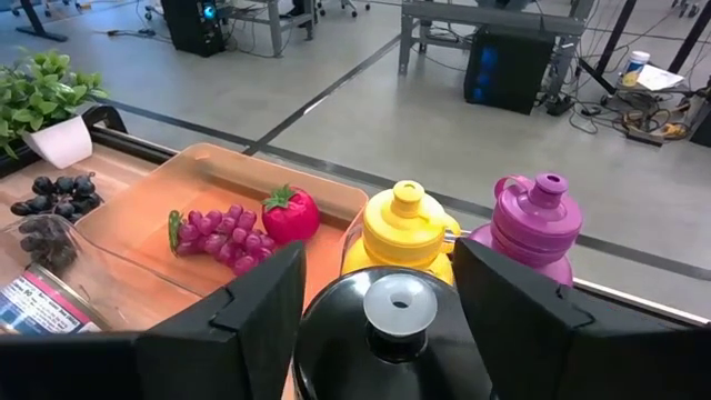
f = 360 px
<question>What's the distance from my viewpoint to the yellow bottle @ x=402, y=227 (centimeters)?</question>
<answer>19</answer>
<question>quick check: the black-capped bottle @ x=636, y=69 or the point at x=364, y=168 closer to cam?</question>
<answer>point at x=364, y=168</answer>
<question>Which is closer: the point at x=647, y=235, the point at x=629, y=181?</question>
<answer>point at x=647, y=235</answer>
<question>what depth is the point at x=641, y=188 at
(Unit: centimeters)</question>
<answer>191</answer>
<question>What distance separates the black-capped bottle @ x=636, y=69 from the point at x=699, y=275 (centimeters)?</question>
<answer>170</answer>
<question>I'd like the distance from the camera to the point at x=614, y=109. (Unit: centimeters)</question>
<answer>252</answer>
